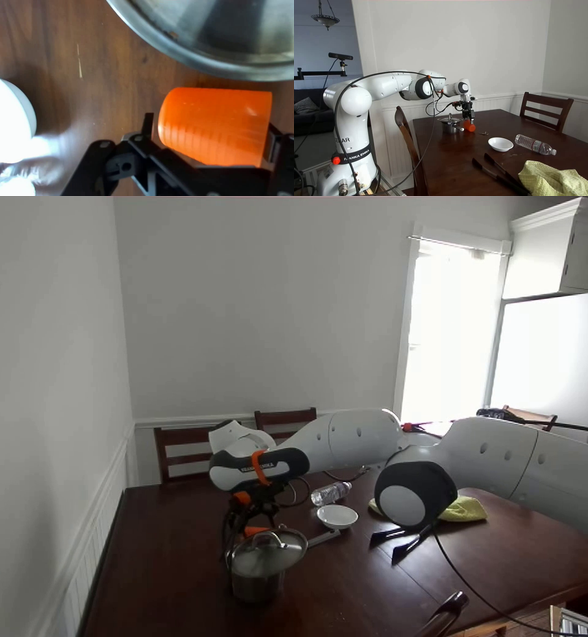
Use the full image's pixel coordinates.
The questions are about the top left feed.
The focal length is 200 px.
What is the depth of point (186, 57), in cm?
11.0
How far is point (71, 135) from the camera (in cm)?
29.1
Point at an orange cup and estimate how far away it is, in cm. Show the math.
Position in the image: (215, 117)
Edge pixels: (157, 124), (278, 130)
Span in pixels = sqrt((278 - 157)^2 + (130 - 124)^2) = 121 px
Actual span: about 9.4 cm
Depth = focal length * actual span / span in pixels = 200 * 9.4 / 121 = 15.5 cm
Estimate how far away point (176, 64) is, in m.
0.215
